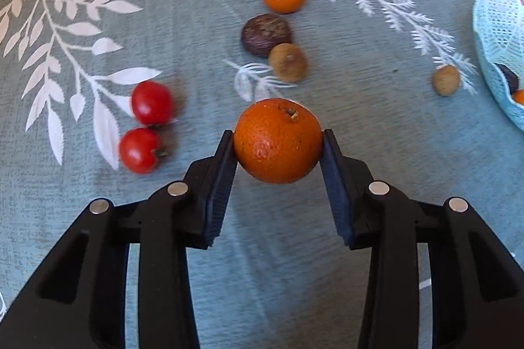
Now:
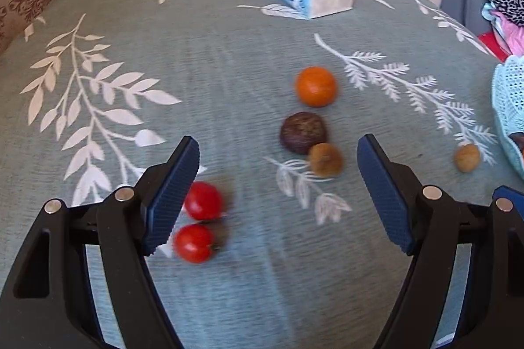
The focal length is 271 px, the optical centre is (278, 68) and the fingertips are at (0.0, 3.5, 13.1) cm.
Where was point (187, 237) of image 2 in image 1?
[132, 142]
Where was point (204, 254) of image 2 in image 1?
[148, 162]
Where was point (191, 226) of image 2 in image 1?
[137, 130]
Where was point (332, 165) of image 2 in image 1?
[295, 67]
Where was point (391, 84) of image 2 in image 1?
out of view
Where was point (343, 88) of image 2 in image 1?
out of view
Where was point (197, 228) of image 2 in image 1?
[143, 133]
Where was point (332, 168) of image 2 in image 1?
[295, 70]
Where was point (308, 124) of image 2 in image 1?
[271, 24]
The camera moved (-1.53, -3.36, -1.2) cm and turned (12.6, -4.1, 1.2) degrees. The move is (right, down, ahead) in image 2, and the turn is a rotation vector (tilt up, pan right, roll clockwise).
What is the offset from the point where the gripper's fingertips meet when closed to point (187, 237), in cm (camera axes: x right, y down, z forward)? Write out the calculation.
In image 1: (132, 142)
Lens distortion: large, but it mostly cancels out here
Corrected for the turn = (132, 142) rotated by (-12.6, 4.1, -1.2) degrees = (147, 210)
Shift in x = 147 - 187 = -40 px
Pixels from centre = 147 - 278 = -131 px
Depth = (focal length × move right - pixels from centre × move ahead) / shift = (271 × (-1.53) - (-131) × (-1.2)) / (-40) = (-414.63 - 157.2) / (-40) = -571.83 / (-40) = 14.3 cm
Right of the camera ≈ -5.8 cm
Down from the camera ≈ 10.9 cm
Offset = (right, down, depth) - fingertips = (-5.8, 10.9, 14.3) - (0.0, 3.5, 13.1) = (-5.8, 7.4, 1.2) cm
Would the fingertips close on that exact spot? no
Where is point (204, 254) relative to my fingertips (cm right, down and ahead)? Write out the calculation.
In image 1: (148, 162)
Lens distortion: large, but it mostly cancels out here
Corrected for the turn = (148, 162) rotated by (-12.6, 4.1, -1.2) degrees = (161, 234)
Shift in x = 161 - 204 = -43 px
Pixels from centre = 161 - 278 = -117 px
Depth = (focal length × move right - pixels from centre × move ahead) / shift = (271 × (-1.53) - (-117) × (-1.2)) / (-43) = (-414.63 - 140.4) / (-43) = -555.03 / (-43) = 12.9 cm
Right of the camera ≈ -4.4 cm
Down from the camera ≈ 11.1 cm
Offset = (right, down, depth) - fingertips = (-4.4, 11.1, 12.9) - (0.0, 3.5, 13.1) = (-4.4, 7.6, -0.2) cm
Would the fingertips close on that exact spot? no
